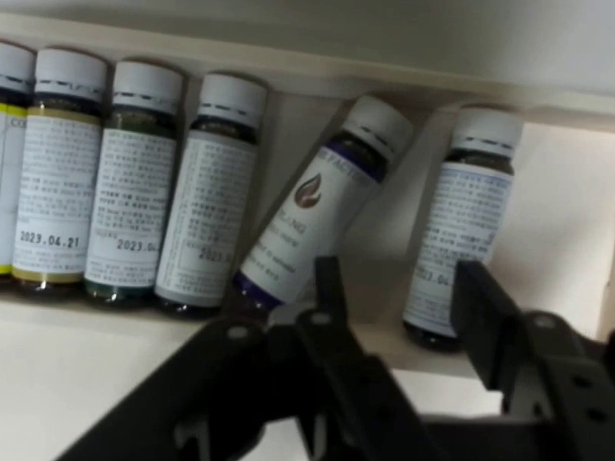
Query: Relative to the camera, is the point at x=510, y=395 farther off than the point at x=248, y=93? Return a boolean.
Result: false
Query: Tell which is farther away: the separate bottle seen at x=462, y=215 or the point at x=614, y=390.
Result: separate bottle seen at x=462, y=215
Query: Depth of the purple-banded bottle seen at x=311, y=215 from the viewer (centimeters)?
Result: 17.8
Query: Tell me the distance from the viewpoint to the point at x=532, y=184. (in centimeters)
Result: 19.4
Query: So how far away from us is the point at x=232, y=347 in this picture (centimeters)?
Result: 11.4
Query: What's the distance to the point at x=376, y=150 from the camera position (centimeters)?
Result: 17.7
